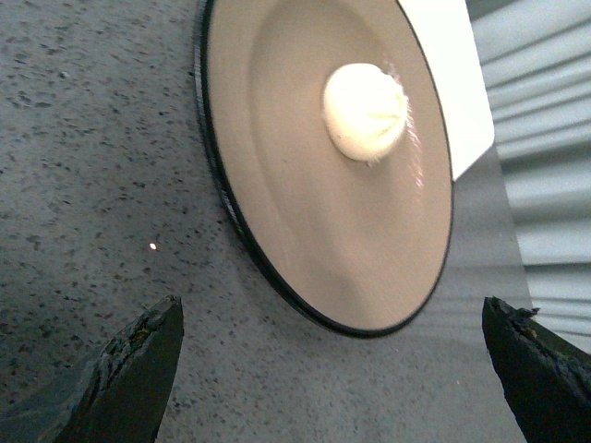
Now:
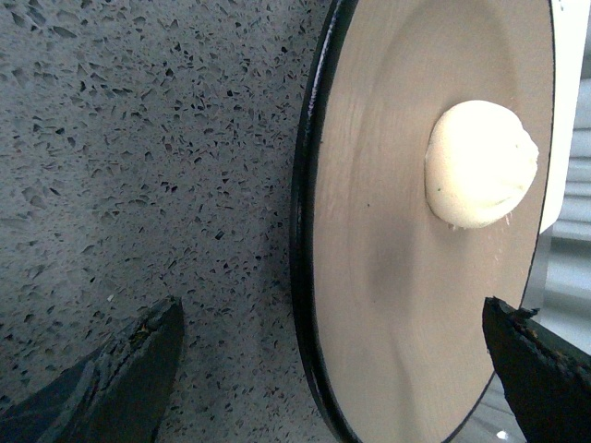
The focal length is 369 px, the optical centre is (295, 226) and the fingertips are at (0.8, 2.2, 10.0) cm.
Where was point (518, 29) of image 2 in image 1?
[366, 6]
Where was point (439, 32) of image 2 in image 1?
[299, 24]
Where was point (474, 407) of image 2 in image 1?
[429, 295]
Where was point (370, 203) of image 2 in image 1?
[286, 160]
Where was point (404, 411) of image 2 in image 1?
[361, 300]
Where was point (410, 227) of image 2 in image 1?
[330, 173]
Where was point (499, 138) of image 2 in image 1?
[367, 88]
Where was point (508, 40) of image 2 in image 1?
[361, 15]
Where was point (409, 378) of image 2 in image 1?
[363, 280]
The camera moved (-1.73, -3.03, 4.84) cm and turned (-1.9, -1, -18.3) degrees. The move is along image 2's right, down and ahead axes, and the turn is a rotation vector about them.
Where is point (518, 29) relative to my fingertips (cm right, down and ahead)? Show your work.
Match in image 1: (366, 6)
Lens distortion: small
Corrected for the turn = (366, 6) rotated by (1.9, 1, 18.3) degrees = (443, 24)
Shift in x = 443 - 518 = -75 px
Pixels from centre = 443 - 295 = 148 px
Depth = (focal length · move right - pixels from centre · move ahead) / shift = (369 · (-1.73) - 148 · 4.84) / (-75) = (-638.37 - 716.32) / (-75) = -1354.69 / (-75) = 18.1 cm
Right of the camera ≈ 11.1 cm
Down from the camera ≈ -9.8 cm
From the fingertips = (right, down, depth) - fingertips = (11.1, -9.8, 18.1) - (0.8, 2.2, 10.0) = (10.3, -12.0, 8.1) cm
Would the fingertips close on that exact spot? no
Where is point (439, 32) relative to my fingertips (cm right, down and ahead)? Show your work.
Match in image 1: (299, 24)
Lens distortion: small
Corrected for the turn = (299, 24) rotated by (1.9, 1, 18.3) degrees = (372, 20)
Shift in x = 372 - 439 = -67 px
Pixels from centre = 372 - 295 = 77 px
Depth = (focal length · move right - pixels from centre · move ahead) / shift = (369 · (-1.73) - 77 · 4.84) / (-67) = (-638.37 - 372.68) / (-67) = -1011.05 / (-67) = 15.1 cm
Right of the camera = (x - centre x) · depth / focal length = (439 - 295) · 15.1 / 369 = 5.9 cm
Down from the camera = (y - centre y) · depth / focal length = (32 - 226) · 15.1 / 369 = -7.9 cm
From the fingertips = (right, down, depth) - fingertips = (5.9, -7.9, 15.1) - (0.8, 2.2, 10.0) = (5.1, -10.1, 5.1) cm
Would the fingertips close on that exact spot? no
